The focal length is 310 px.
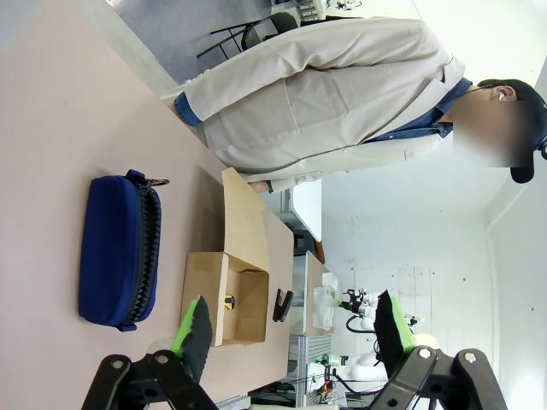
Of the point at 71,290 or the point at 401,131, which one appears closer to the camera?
the point at 71,290

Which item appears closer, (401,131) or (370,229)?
(401,131)

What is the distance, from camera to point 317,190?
70.49 inches

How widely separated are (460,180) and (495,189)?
1.490 feet

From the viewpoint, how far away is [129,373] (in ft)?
0.288

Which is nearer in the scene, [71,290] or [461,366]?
[461,366]

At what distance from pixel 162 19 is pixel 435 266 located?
11.139ft

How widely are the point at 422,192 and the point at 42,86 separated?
3.098 metres

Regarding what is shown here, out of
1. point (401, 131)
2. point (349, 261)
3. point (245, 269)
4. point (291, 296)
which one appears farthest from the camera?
point (349, 261)

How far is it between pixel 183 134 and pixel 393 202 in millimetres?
2850

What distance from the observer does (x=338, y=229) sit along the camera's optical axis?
3.527 meters

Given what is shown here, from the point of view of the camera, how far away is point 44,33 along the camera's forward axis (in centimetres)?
30.0

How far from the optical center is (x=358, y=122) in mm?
674

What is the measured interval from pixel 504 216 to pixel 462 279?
0.829 metres

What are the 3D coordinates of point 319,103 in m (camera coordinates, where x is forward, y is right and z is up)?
(0.667, 0.102, 0.239)

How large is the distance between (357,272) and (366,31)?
303.9 centimetres

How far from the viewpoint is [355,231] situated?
135.85 inches

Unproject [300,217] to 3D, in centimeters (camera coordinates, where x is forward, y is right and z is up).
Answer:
(142.2, 12.2, -3.6)

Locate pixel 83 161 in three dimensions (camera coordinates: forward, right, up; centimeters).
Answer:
(38.9, -27.7, 7.1)

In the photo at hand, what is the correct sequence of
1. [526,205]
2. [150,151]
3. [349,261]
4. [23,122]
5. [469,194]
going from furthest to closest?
[349,261], [469,194], [526,205], [150,151], [23,122]

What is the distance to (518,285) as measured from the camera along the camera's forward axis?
215.2 centimetres

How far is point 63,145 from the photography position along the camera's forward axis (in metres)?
0.354

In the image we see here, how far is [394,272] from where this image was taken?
315.4cm
